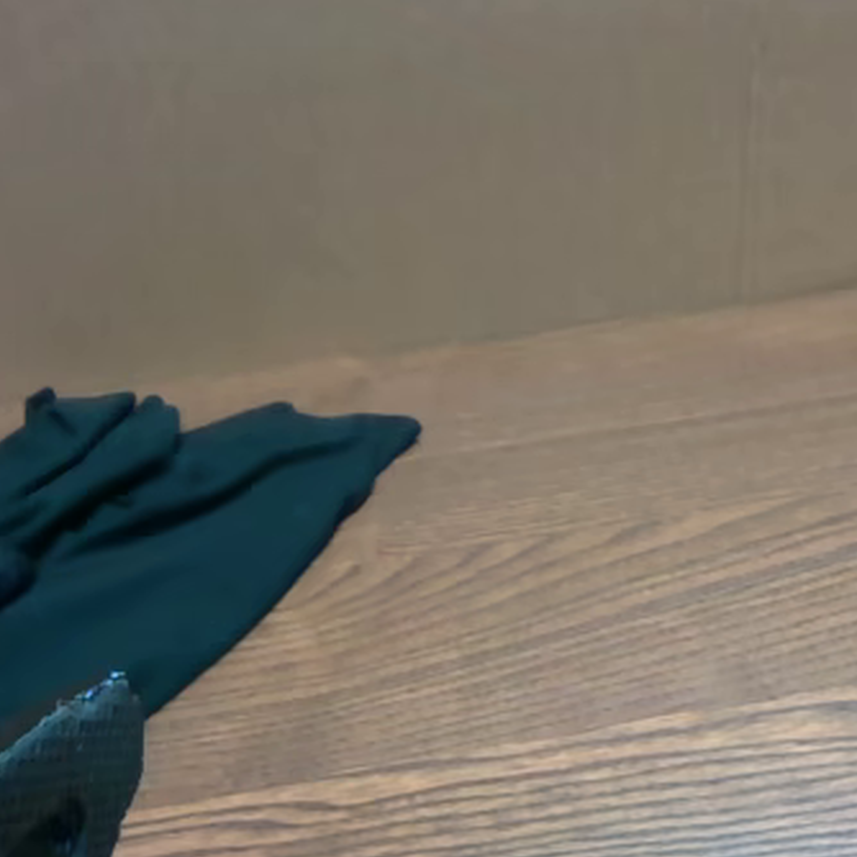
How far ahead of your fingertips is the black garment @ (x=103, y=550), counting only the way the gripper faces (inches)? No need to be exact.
~10 inches
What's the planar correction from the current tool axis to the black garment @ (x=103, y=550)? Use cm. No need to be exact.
21 centimeters left and 16 centimeters down
